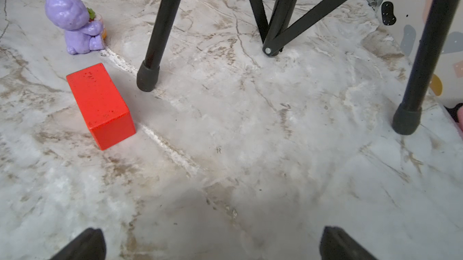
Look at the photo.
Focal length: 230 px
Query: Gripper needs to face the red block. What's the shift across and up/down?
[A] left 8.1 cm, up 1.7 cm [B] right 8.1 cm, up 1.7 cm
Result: [A] left 8.1 cm, up 1.7 cm
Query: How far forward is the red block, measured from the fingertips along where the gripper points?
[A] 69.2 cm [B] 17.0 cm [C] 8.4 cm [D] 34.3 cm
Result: [C] 8.4 cm
